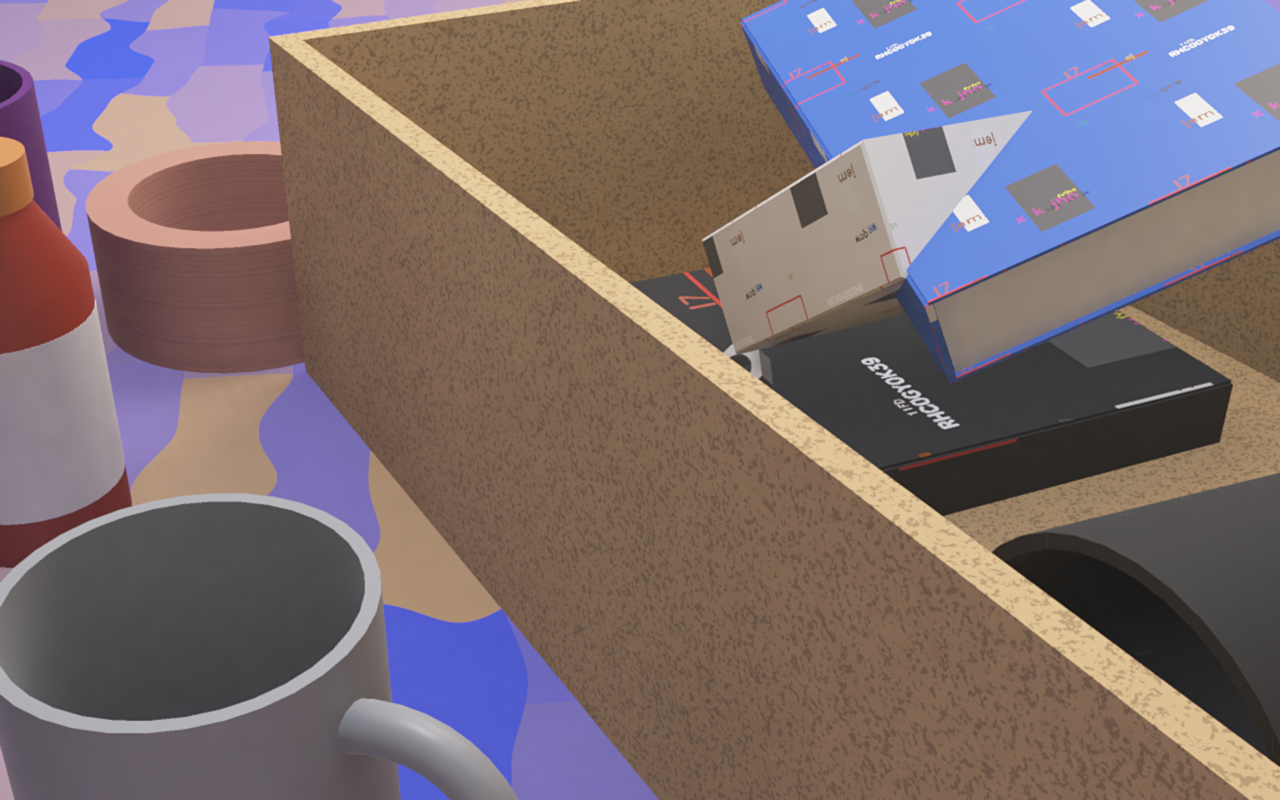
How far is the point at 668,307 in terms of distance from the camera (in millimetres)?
528

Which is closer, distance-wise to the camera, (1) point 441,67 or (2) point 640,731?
(2) point 640,731

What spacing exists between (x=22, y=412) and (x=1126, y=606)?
0.288 meters

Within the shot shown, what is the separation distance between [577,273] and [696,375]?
5.0cm

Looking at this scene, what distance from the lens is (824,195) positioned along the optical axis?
40.3 cm

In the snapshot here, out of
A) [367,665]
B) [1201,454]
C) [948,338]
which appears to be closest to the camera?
[367,665]

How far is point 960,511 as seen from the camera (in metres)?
0.460

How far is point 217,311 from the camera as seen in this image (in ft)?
1.722

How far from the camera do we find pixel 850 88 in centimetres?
45.3

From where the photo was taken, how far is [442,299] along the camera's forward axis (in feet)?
1.319

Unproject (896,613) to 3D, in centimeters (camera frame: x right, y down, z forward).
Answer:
(4.3, 3.5, 25.2)

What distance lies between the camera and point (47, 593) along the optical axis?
0.973 feet

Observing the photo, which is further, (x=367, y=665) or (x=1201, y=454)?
(x=1201, y=454)

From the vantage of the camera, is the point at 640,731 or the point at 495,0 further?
the point at 495,0

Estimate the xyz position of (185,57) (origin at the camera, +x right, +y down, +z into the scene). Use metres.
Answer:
(-0.256, -0.193, 0.858)

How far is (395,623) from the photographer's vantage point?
41.5cm

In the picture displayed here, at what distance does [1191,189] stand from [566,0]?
23.6cm

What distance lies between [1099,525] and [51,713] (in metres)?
0.181

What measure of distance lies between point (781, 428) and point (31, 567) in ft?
0.477

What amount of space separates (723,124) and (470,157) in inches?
4.13

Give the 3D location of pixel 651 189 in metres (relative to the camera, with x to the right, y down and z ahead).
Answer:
(0.004, -0.079, 0.572)

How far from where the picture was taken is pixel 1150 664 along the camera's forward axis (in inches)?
12.39

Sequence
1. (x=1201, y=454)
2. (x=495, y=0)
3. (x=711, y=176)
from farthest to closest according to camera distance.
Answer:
(x=495, y=0)
(x=711, y=176)
(x=1201, y=454)
